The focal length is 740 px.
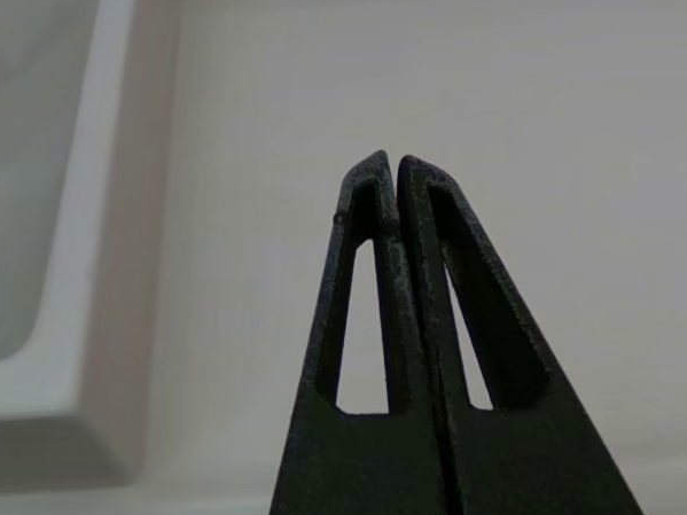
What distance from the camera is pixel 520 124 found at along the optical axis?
1.062ft

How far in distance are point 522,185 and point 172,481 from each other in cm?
17.8

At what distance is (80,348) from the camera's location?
0.21m

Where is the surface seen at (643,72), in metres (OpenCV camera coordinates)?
(0.141, -0.087, 0.337)

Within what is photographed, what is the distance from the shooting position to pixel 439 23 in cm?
35.8

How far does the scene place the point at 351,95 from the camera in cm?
33.6

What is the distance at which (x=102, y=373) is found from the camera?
0.23 meters

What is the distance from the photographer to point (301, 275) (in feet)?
0.94

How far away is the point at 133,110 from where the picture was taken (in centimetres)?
28.0

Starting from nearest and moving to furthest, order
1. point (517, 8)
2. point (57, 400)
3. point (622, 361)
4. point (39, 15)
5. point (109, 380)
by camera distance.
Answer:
point (57, 400) < point (109, 380) < point (622, 361) < point (517, 8) < point (39, 15)

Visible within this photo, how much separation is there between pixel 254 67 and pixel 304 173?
0.07 m

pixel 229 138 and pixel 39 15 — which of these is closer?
pixel 229 138

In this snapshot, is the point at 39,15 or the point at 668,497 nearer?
the point at 668,497

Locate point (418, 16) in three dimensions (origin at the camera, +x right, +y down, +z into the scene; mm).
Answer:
(38, -121, 362)

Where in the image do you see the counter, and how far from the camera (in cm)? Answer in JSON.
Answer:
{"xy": [527, 49], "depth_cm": 34.7}

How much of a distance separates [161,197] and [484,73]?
15.9 cm

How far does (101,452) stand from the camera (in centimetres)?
22.7

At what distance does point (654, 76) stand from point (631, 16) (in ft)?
0.14
